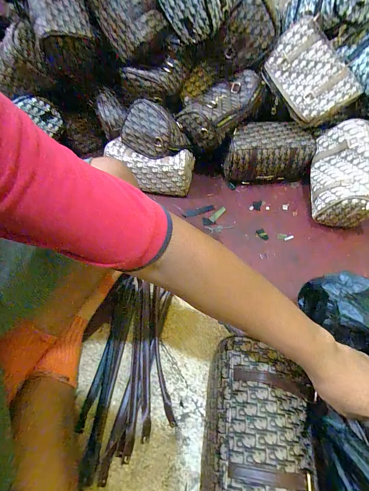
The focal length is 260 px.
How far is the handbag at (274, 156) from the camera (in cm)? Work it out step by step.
Opposite edges: (226, 152), (315, 152)
Real span: about 24.1 cm
Apparent span = 315 - 226 = 89 px
Depth = focal length * real span / apparent span = 260 * 24.1 / 89 = 70.4 cm
